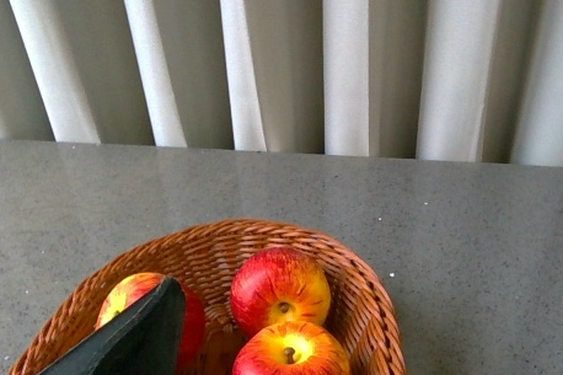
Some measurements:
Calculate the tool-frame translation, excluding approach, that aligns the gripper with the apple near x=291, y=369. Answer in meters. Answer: To line the gripper up with the apple near x=291, y=369 in its own frame, it should move 0.032 meters to the left and 0.153 meters down.
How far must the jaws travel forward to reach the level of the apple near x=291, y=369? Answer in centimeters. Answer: Looks like 11.1 centimeters.
